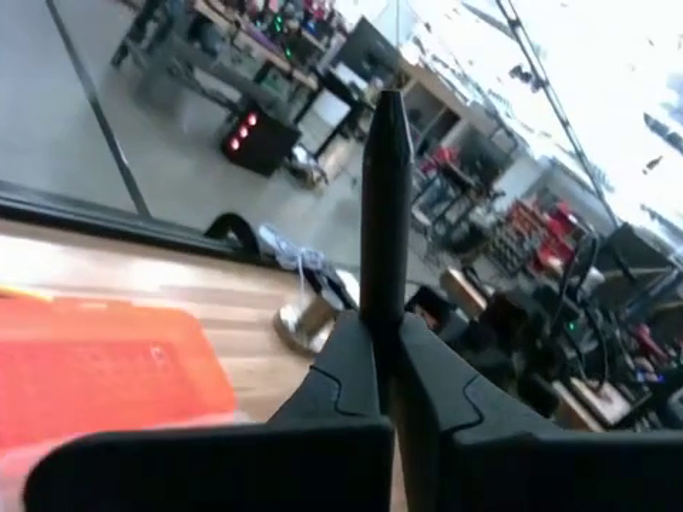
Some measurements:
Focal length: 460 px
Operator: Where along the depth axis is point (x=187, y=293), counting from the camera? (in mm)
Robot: 600 millimeters
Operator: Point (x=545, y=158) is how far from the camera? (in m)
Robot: 4.862 meters
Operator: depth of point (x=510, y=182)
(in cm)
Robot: 497.9 centimeters
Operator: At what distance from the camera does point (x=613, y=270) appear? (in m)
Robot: 2.878 meters
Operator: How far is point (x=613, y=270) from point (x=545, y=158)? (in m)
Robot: 2.328 meters
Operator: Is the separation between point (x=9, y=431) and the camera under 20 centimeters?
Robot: nope
